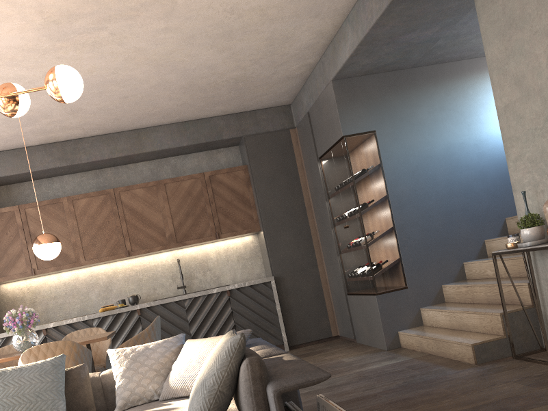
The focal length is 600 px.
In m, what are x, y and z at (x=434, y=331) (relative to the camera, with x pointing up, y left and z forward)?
(-1.16, -1.49, 5.51)

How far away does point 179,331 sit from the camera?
23.6ft

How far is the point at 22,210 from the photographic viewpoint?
731cm

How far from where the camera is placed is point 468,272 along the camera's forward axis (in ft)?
20.1

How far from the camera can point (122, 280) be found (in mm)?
7721

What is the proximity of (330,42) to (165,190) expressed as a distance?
2830 millimetres

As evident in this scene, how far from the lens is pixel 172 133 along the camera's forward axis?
762cm

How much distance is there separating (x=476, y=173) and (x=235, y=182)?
2.97 metres

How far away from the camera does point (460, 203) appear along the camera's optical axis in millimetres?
6274

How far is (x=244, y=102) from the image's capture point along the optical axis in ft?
24.3

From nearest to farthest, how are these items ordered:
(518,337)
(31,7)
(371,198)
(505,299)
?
(31,7)
(518,337)
(505,299)
(371,198)

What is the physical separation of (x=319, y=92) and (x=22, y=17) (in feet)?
10.6

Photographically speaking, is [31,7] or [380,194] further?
[380,194]

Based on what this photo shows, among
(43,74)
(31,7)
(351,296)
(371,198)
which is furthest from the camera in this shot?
(351,296)

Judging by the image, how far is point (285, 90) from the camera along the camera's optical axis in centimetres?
730

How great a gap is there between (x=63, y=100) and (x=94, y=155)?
4345 millimetres

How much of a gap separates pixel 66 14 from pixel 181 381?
268 cm

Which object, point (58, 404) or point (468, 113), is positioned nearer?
point (58, 404)

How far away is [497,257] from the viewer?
19.1 feet

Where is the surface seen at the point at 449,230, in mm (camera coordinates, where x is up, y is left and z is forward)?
(-262, -1796, 6213)

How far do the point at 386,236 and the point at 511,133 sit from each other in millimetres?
1798

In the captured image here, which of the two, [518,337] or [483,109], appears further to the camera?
[483,109]

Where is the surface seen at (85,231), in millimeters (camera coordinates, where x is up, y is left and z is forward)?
(-320, 2301, 7406)
